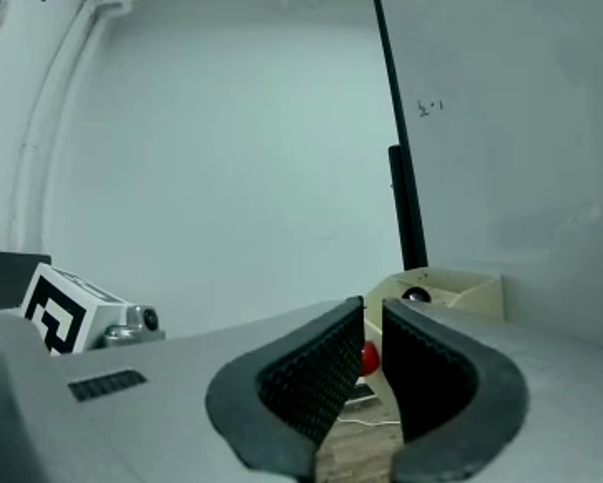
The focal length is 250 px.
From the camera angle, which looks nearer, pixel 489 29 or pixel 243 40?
pixel 489 29

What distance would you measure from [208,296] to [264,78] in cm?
149.9

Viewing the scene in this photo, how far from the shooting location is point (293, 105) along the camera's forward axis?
1598mm

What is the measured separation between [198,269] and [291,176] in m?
0.822

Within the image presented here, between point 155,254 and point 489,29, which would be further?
point 155,254

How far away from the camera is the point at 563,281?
0.122 m

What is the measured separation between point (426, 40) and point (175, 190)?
1.686 m

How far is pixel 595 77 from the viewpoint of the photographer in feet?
0.206

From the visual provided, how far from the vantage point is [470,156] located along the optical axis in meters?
0.190

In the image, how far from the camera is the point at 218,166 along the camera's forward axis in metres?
1.601

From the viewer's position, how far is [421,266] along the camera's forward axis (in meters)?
0.301

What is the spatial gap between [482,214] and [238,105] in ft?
5.805

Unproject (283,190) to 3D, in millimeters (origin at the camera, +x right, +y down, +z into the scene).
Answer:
(-123, -323, 1621)

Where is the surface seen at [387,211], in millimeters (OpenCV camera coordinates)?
(584, -190, 1650)

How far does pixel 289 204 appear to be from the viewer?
162.6 centimetres

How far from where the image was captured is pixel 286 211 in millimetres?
1627

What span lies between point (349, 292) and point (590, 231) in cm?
160.8

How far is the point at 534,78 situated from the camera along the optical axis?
0.105 meters

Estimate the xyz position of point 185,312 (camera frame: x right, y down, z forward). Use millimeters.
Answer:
(-726, 459, 1623)

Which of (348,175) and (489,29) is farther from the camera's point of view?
(348,175)

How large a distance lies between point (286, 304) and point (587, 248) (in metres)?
1.616
